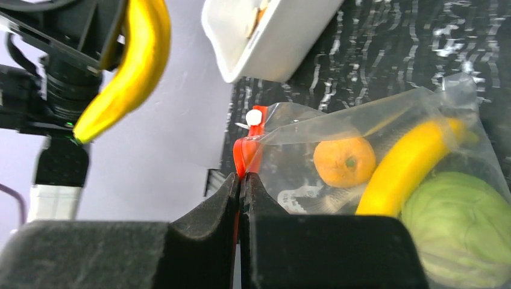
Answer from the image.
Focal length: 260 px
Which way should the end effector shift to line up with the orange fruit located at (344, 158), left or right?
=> Right.
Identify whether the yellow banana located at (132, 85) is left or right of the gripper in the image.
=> Left.
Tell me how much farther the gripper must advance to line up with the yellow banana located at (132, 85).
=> 116mm.
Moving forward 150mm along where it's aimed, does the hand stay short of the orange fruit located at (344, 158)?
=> No.
